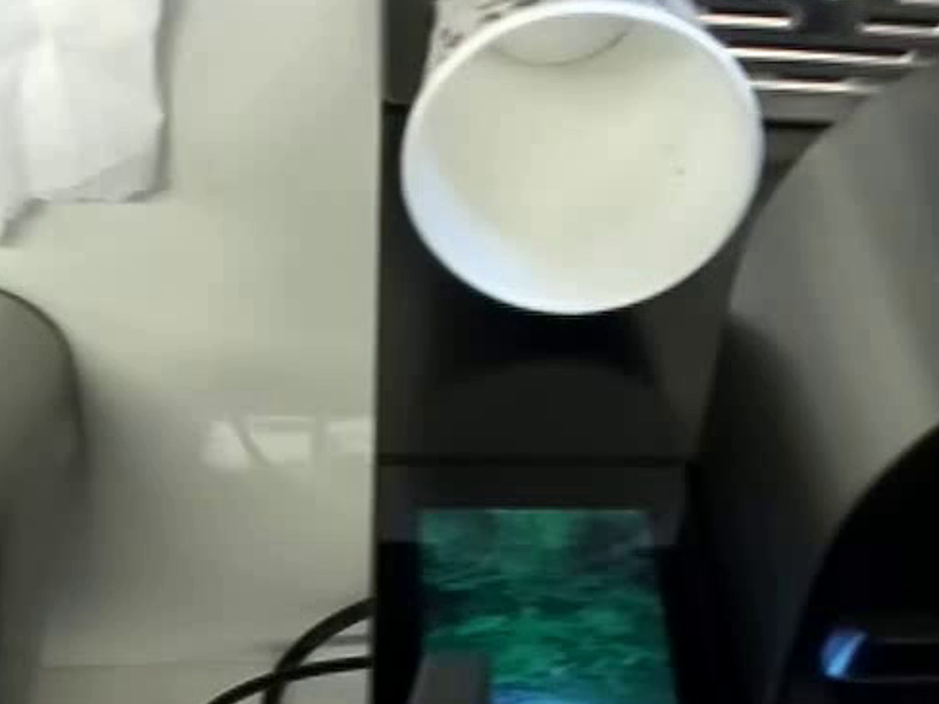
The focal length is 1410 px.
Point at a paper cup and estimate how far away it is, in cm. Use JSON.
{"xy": [580, 129], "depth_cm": 42.5}
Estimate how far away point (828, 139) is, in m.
0.292
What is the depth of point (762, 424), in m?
0.296
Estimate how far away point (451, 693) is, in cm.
14.3
